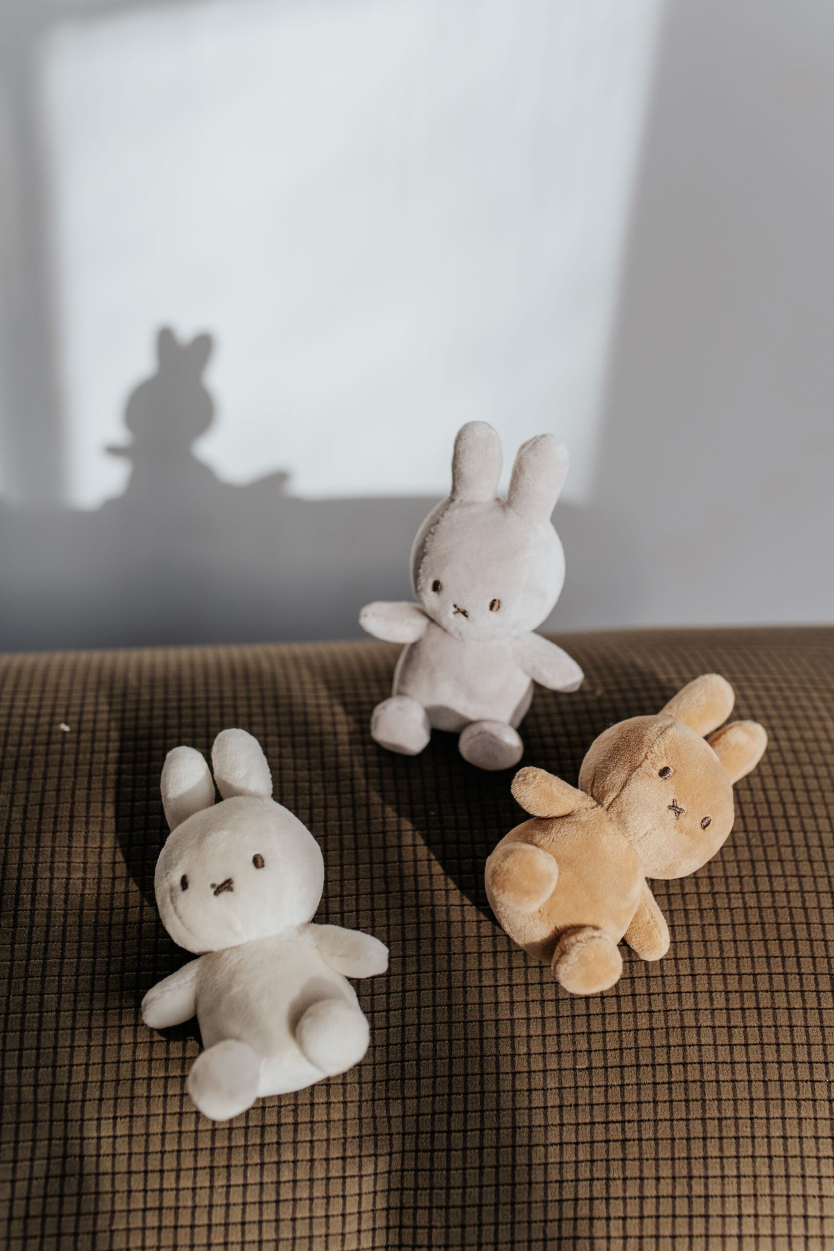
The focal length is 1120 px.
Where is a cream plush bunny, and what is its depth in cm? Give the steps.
Pixel: (251, 936)
Edges: (214, 741), (282, 1093)
Size in pixels = √((282 - 214)² + (1093 - 741)²) = 359 px
Actual size ≈ 19.3 cm
Distance = focal length × actual size / size in pixels = 1120 × 19.3 / 359 = 60.2 cm
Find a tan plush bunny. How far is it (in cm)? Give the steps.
Pixel: (619, 833)
Edges: (526, 951), (732, 688)
Size in pixels = √((732 - 526)² + (951 - 688)²) = 334 px
Actual size ≈ 19.1 cm
Distance = focal length × actual size / size in pixels = 1120 × 19.1 / 334 = 64.0 cm
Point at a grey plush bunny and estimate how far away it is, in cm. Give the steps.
Pixel: (479, 607)
Edges: (461, 754), (539, 434)
Size in pixels = √((539 - 461)² + (754 - 434)²) = 329 px
Actual size ≈ 20.2 cm
Distance = focal length × actual size / size in pixels = 1120 × 20.2 / 329 = 68.8 cm
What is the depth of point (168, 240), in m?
0.856
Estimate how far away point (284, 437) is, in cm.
95.1
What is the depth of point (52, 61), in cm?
79.3
